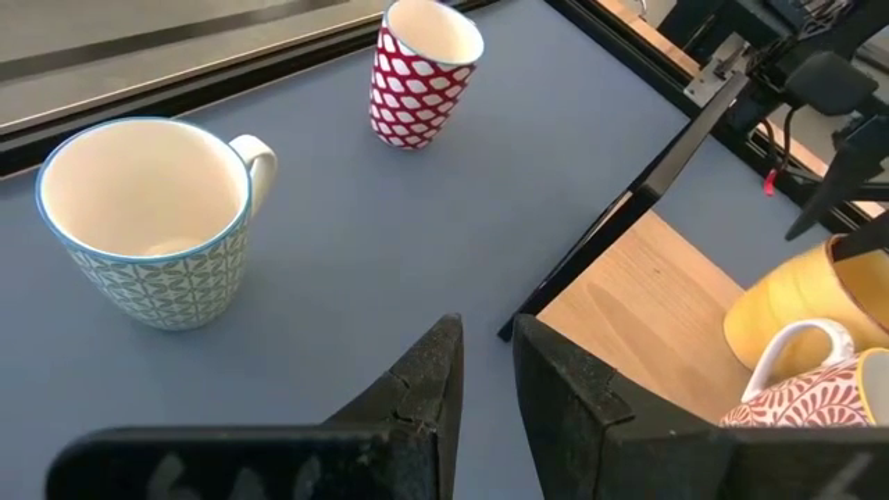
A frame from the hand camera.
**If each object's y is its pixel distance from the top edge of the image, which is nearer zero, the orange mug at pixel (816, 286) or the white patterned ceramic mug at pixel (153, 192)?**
the white patterned ceramic mug

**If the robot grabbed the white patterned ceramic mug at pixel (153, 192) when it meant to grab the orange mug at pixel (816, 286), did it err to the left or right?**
left

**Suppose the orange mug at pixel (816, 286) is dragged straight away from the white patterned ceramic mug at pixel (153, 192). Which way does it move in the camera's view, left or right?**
right

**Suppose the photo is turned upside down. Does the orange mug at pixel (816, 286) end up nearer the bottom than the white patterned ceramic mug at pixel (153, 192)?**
no

